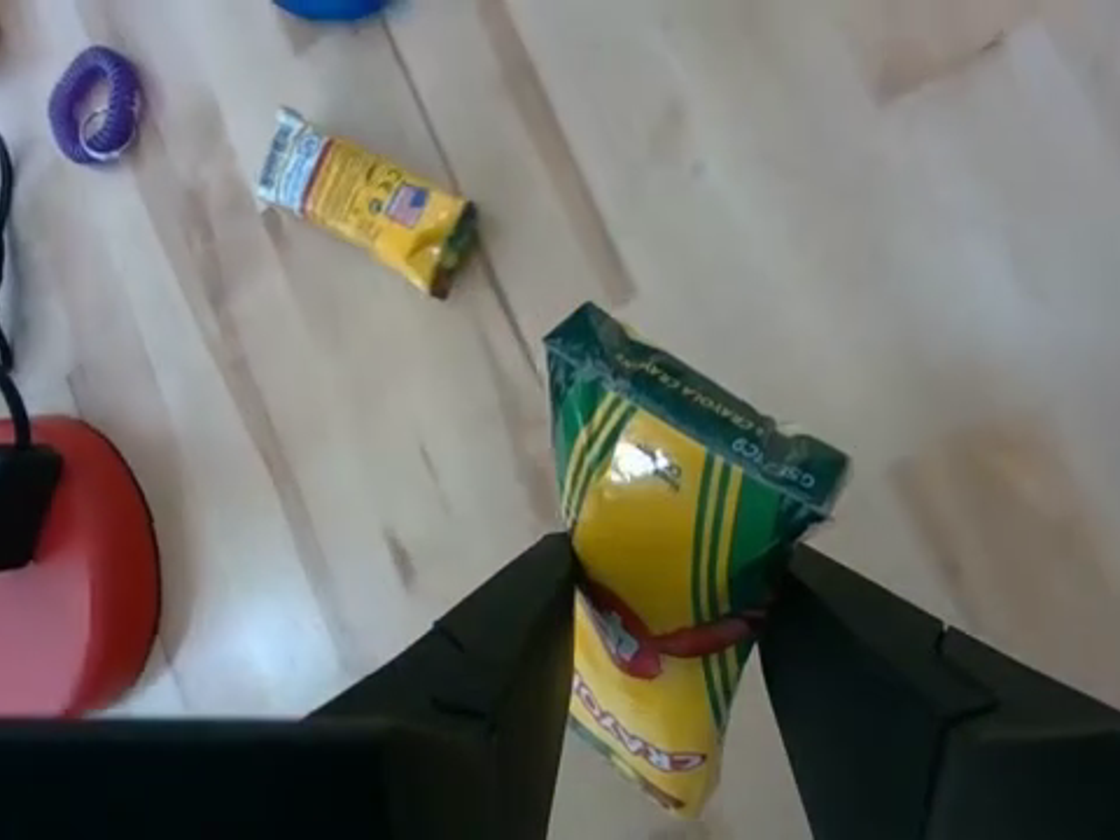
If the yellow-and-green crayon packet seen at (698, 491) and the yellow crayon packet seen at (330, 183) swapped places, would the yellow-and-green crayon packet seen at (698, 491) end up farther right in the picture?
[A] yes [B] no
[B] no
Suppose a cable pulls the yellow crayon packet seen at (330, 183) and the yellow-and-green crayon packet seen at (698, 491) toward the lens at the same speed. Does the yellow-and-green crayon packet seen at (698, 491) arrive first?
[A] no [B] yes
[B] yes
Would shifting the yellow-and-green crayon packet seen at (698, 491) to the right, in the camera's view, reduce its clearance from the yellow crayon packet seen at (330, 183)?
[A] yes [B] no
[B] no
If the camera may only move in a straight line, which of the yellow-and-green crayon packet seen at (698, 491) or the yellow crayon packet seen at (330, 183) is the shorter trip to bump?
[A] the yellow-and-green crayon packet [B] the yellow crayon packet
[A] the yellow-and-green crayon packet
